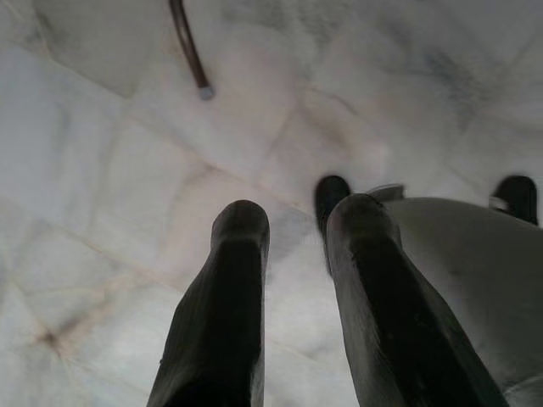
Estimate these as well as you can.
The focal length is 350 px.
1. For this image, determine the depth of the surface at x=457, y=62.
57.1 cm
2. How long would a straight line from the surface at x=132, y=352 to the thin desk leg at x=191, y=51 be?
54.4 cm
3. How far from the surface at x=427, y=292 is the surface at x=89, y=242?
67.7 cm
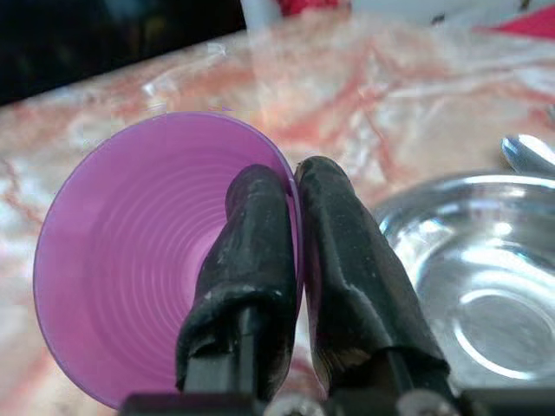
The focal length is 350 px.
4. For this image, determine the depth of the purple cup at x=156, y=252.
13.3 cm
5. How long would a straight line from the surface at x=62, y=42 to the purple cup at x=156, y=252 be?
104.0 cm
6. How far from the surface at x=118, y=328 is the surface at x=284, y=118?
35.5 cm
